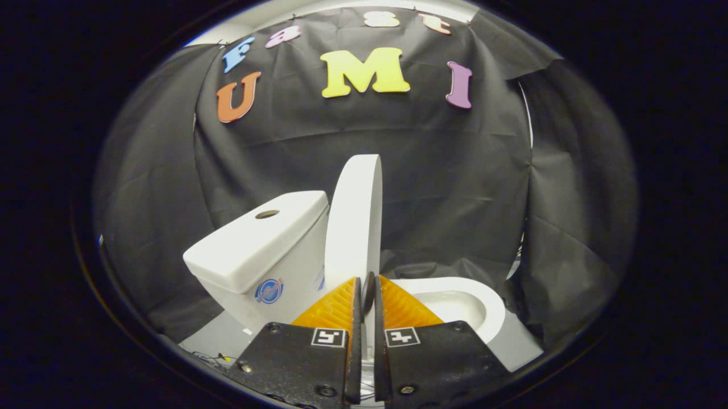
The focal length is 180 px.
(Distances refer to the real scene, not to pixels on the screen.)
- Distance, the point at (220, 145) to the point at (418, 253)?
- about 56.1 inches
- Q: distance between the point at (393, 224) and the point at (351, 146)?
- about 20.3 inches
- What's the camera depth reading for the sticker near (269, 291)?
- about 7.4 inches
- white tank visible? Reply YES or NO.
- YES
